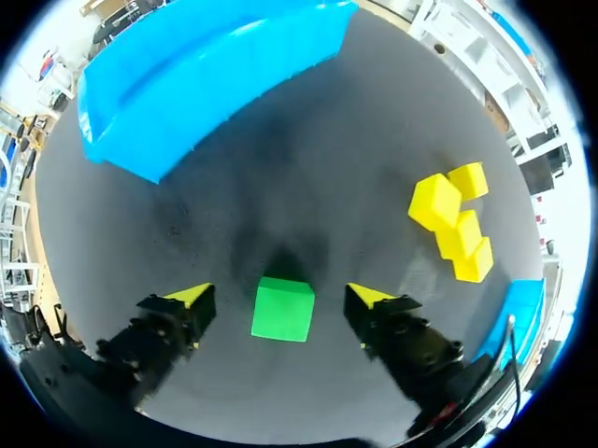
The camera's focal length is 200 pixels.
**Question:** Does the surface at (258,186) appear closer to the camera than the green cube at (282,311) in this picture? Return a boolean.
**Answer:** False

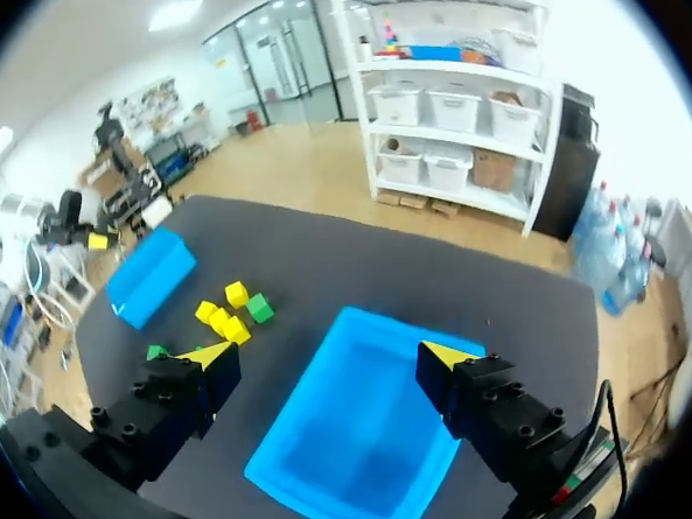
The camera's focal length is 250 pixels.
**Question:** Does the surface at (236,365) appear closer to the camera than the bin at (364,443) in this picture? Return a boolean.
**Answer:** True

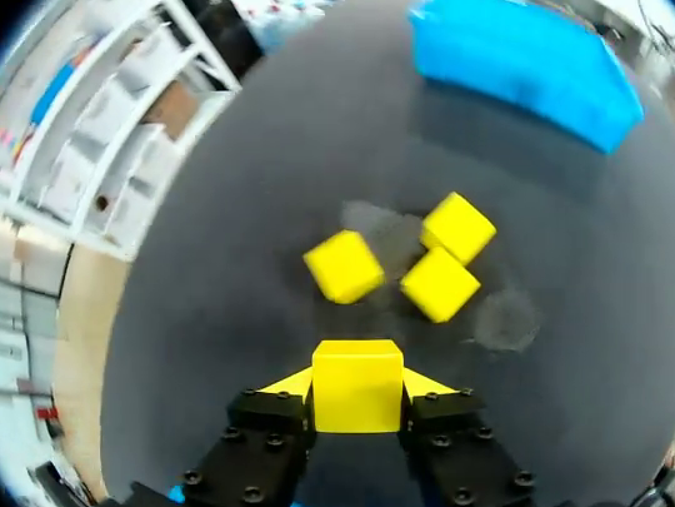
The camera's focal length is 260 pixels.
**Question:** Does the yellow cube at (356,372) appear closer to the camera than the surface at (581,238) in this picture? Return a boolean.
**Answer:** True

